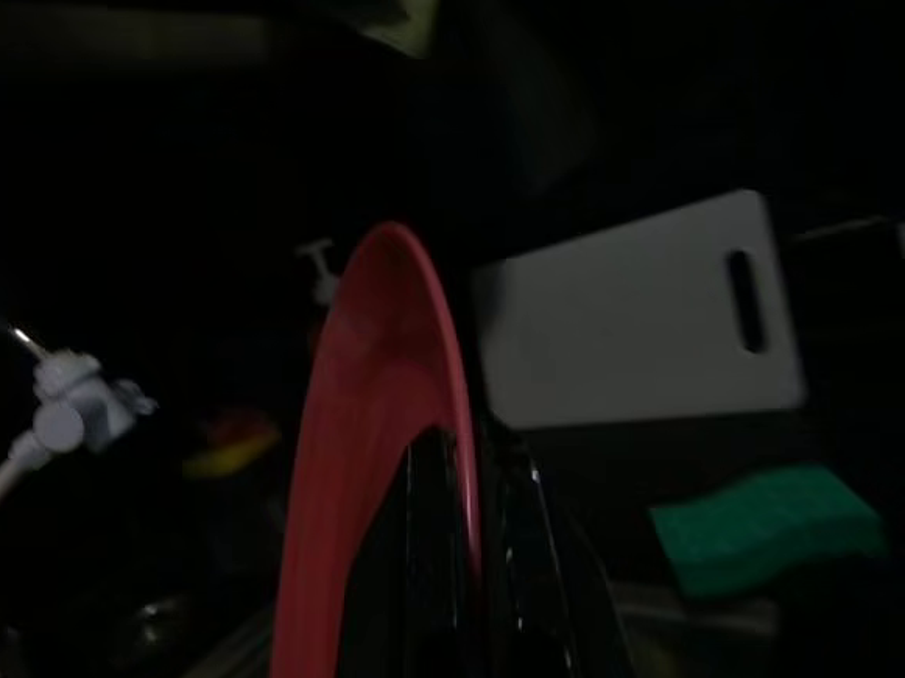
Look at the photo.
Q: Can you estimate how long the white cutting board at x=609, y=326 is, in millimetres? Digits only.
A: 307
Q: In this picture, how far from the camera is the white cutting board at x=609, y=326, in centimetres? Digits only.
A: 62.6
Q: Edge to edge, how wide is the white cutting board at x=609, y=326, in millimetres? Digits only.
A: 183
